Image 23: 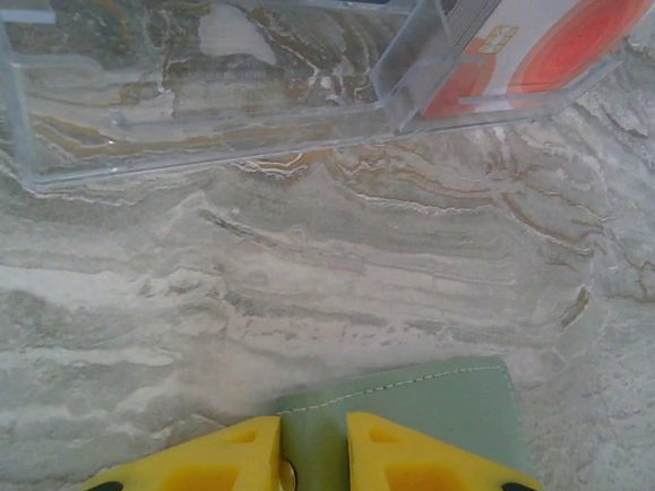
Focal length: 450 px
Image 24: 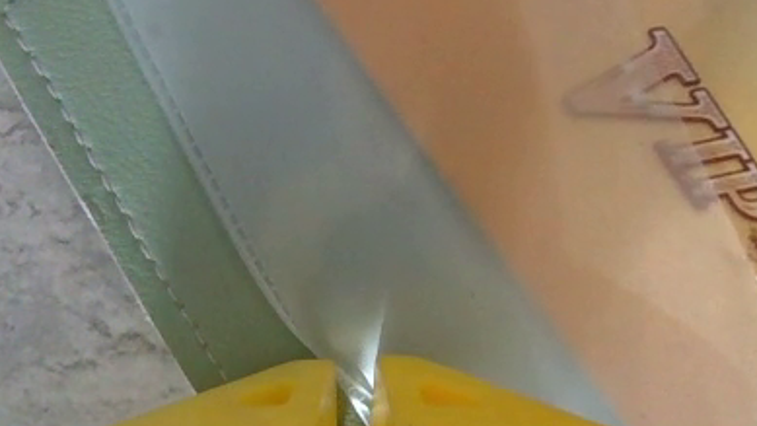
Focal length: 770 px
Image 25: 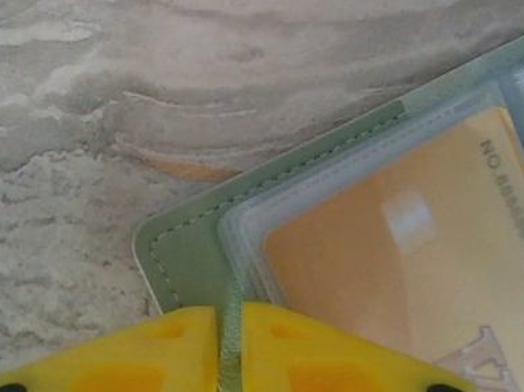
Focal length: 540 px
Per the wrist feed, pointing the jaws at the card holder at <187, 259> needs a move up.
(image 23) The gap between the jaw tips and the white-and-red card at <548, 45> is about 5 inches.
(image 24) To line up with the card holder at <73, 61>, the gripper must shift left.
